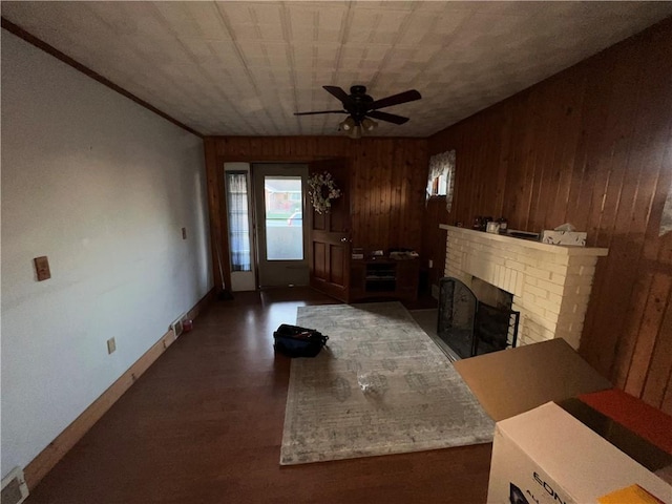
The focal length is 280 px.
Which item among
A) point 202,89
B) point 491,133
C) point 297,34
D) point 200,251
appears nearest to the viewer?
point 297,34

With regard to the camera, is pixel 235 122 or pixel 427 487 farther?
pixel 235 122

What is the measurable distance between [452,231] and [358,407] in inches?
87.1

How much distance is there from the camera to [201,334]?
3.21 metres

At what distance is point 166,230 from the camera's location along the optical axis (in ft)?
9.83

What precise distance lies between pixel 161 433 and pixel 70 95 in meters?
2.25

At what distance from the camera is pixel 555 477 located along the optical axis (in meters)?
0.75

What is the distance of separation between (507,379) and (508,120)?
7.63ft

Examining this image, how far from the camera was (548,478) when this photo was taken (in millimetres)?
763

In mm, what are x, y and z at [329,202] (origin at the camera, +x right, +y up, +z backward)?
(-101, 737, -4156)

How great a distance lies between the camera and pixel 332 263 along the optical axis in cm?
433

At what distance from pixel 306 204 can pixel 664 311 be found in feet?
13.9

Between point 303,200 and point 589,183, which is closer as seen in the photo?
point 589,183

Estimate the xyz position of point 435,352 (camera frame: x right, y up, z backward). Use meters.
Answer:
(0.99, -1.00, -2.80)

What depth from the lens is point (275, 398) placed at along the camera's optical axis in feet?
7.20

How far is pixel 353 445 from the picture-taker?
5.72 feet

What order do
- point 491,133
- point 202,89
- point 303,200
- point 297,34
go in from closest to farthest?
point 297,34
point 202,89
point 491,133
point 303,200

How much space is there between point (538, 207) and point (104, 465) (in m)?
3.42

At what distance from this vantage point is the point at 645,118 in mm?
1525

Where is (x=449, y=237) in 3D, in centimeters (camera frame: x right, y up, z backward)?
(136, 17, -336)

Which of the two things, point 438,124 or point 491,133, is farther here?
point 438,124

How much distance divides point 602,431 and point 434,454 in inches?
39.3

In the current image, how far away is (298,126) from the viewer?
3572 millimetres
